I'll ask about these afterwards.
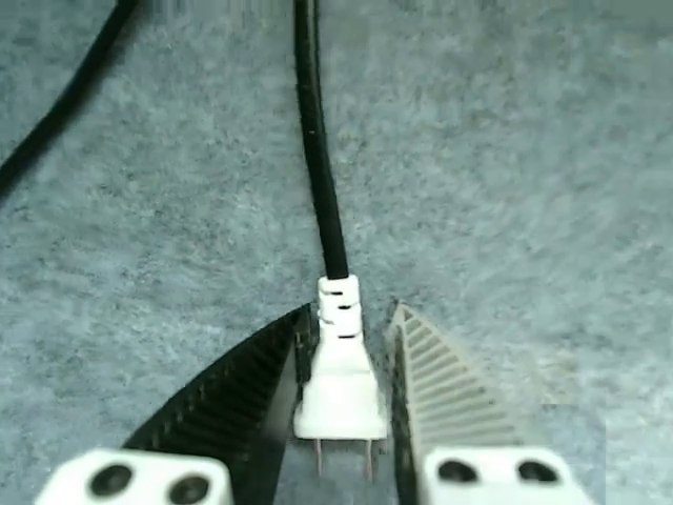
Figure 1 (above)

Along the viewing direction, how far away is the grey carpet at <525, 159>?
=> 8.9 centimetres
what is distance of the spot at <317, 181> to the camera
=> 9.1 centimetres
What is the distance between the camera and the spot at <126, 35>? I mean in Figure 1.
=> 9.1 centimetres
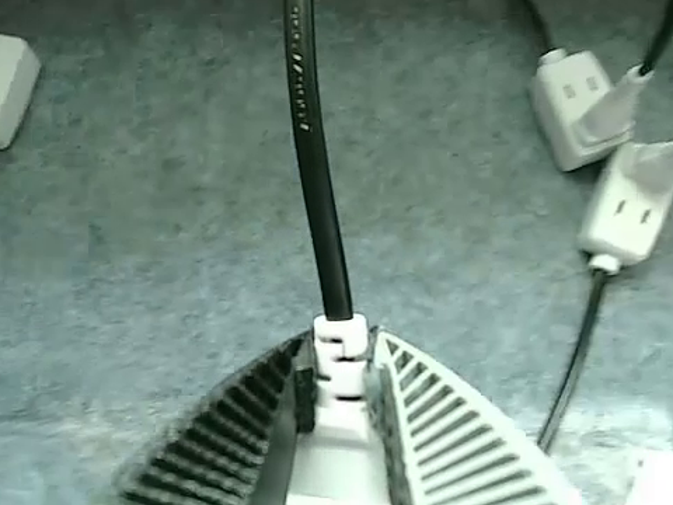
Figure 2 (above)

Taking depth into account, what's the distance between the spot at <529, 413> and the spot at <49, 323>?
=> 21.3 centimetres
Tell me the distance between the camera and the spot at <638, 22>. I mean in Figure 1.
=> 8.3 centimetres
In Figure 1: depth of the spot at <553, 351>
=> 9.5 centimetres
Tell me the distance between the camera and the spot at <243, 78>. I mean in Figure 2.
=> 31.4 centimetres
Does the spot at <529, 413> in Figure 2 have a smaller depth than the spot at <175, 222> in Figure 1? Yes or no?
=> no
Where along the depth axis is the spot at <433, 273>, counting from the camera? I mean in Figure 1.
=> 9.4 centimetres
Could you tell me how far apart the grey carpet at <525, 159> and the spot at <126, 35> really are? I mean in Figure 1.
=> 7.9 centimetres
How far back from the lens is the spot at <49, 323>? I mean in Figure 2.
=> 28.4 centimetres
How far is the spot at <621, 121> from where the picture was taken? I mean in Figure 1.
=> 8.6 centimetres
